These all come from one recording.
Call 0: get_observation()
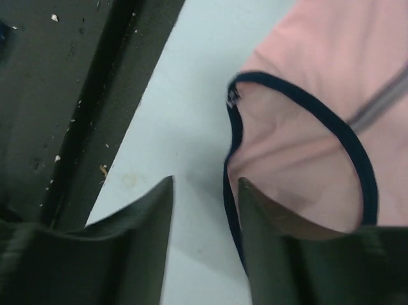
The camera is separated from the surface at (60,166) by 18.0 centimetres.
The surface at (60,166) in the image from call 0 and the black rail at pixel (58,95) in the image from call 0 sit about 5.1 centimetres from each other.
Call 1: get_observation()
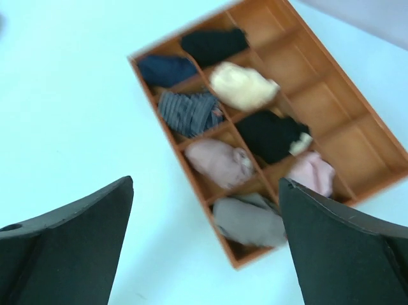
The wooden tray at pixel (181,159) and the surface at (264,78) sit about 16.2 centimetres from each other.
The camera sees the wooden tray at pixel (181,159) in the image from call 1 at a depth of 34.7 centimetres.
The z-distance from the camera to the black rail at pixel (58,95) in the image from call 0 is 16.2 centimetres.
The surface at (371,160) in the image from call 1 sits 35.2 centimetres from the camera.
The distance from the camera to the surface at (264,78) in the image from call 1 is 35.1 centimetres.
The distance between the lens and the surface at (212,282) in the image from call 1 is 34.4 centimetres.
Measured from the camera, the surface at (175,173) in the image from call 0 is 16.7 centimetres away.
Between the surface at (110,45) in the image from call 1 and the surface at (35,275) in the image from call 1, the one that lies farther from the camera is the surface at (110,45) in the image from call 1.
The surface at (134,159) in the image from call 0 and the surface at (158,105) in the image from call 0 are 4.1 centimetres apart.
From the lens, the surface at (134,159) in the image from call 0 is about 16.9 centimetres away.
